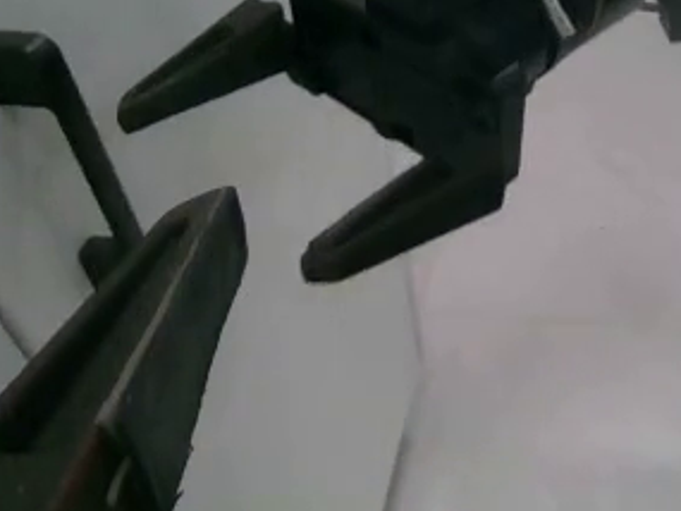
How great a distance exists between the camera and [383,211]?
0.250m

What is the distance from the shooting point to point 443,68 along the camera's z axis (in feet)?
0.816

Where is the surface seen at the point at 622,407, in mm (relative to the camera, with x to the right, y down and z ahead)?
(312, 170, 835)

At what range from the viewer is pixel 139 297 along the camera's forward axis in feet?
0.343

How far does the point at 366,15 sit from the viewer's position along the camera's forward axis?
263 millimetres

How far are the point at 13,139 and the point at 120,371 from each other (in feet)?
0.668

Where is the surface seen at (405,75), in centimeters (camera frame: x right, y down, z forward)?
(2.1, -6.1, 26.2)

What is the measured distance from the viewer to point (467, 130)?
0.818ft

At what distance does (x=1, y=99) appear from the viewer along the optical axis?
256 millimetres

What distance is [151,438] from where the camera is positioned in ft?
0.310

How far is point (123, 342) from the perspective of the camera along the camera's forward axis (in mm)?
96

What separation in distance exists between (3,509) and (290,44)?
0.237 m

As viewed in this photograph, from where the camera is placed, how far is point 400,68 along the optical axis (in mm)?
263

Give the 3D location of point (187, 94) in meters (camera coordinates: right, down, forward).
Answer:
(-0.051, -0.055, 0.276)

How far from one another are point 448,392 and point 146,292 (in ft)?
2.655
